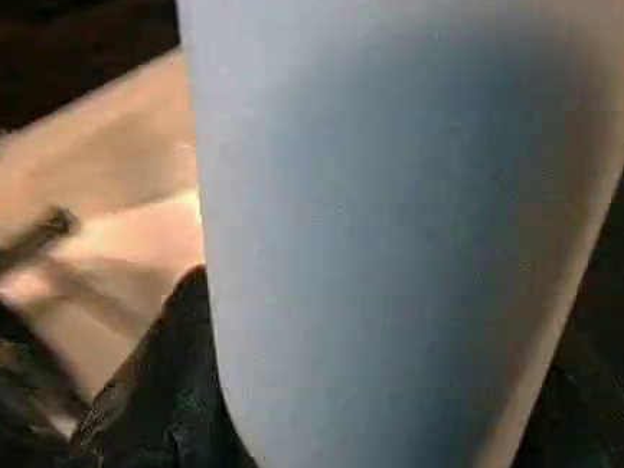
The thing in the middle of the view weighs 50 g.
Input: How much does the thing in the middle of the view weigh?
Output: 50 g
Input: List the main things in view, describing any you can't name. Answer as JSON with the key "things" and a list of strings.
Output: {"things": ["large pale bluish-white object", "beige surface", "dark stick-like object", "black shape at the bottom left"]}
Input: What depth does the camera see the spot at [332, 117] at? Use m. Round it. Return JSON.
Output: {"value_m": 0.05}
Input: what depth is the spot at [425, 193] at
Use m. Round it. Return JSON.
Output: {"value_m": 0.05}
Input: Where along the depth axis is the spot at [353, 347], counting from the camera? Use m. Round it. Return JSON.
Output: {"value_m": 0.06}
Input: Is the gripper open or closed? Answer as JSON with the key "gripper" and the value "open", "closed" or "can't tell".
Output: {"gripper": "can't tell"}
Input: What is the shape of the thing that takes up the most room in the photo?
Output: It is a long shape that narrows towards the bottom, with a rounded lower left edge.
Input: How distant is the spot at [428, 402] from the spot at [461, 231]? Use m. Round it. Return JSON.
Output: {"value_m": 0.02}
